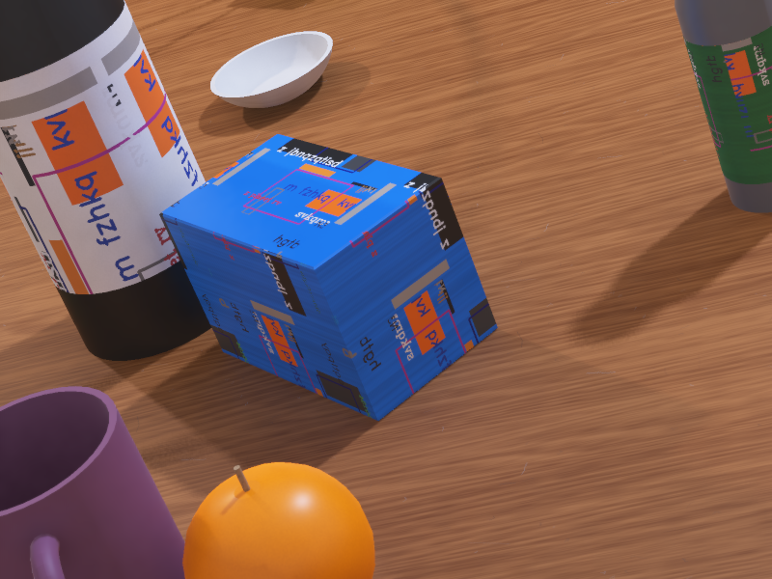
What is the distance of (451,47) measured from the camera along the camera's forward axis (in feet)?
3.629

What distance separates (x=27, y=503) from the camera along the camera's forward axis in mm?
661

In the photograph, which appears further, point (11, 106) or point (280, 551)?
point (11, 106)

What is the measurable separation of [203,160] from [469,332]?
31.9 cm

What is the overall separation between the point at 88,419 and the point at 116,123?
0.188 metres

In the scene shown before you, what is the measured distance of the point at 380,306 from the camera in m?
0.788

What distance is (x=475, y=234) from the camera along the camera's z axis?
0.909 metres

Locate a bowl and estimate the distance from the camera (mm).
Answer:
(273,70), 1155 mm

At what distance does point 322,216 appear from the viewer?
31.44 inches

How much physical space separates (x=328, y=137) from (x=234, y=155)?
6.0cm

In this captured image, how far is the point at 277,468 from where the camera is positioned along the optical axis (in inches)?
26.87

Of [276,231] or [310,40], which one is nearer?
[276,231]

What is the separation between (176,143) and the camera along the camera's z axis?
896 millimetres

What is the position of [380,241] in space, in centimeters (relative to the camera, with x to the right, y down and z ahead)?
(-0.2, -2.0, 78.1)

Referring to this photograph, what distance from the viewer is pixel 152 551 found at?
0.696 m

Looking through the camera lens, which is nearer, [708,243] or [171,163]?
[708,243]

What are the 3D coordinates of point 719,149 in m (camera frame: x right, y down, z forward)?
(0.146, -0.062, 0.834)

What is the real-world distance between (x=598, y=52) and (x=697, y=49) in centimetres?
23.0
